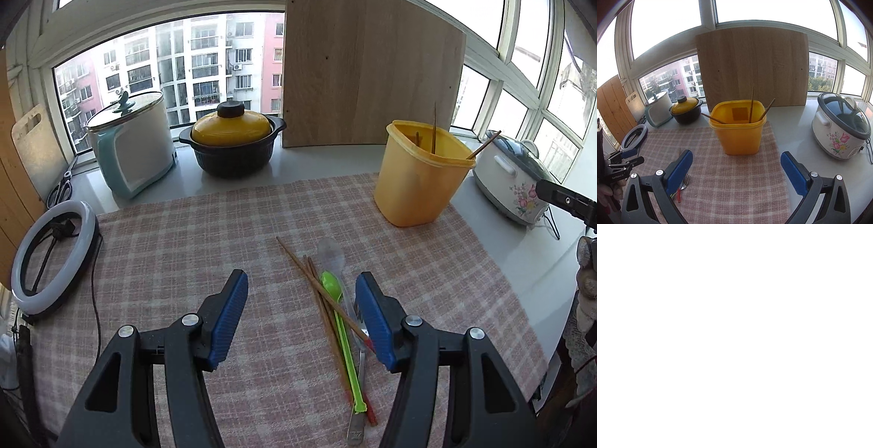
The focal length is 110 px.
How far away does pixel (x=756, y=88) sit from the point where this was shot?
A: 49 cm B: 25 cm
A
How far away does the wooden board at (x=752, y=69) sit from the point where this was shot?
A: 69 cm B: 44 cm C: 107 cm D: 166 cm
B
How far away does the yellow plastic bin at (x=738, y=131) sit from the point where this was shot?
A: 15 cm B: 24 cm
B
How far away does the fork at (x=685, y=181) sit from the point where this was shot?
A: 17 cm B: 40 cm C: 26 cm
C
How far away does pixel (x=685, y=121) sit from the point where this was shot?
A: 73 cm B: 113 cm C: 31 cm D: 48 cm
D
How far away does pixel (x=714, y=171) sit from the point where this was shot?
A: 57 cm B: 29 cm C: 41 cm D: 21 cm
B
